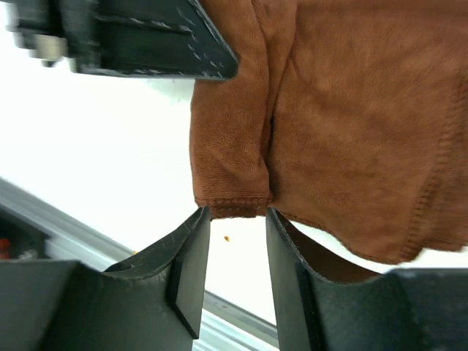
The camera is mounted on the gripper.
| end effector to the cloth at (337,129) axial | 5 cm. |
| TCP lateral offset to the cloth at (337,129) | Right: 6 cm. |
